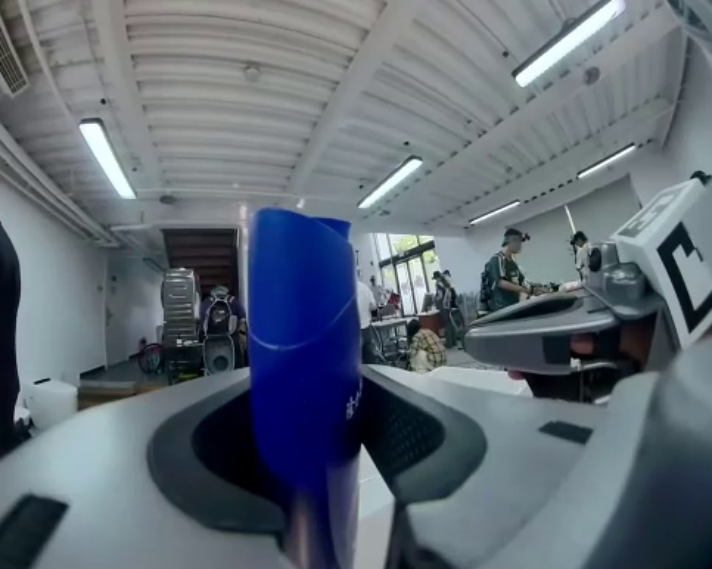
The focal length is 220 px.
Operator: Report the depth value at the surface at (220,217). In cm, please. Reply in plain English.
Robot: In camera coordinates, the surface at (220,217) has a depth of 298.7 cm.
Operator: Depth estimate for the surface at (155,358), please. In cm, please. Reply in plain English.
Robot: The distance from the camera to the surface at (155,358) is 302.6 cm.
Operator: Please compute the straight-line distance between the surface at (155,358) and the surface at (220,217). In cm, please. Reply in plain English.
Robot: The surface at (155,358) and the surface at (220,217) sit about 295.2 cm from each other.
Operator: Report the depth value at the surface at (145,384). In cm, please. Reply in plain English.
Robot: The surface at (145,384) is at a depth of 236.4 cm.
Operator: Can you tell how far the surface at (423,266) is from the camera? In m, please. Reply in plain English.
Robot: Measured from the camera, the surface at (423,266) is 5.605 m away.
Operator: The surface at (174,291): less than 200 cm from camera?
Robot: Nope.
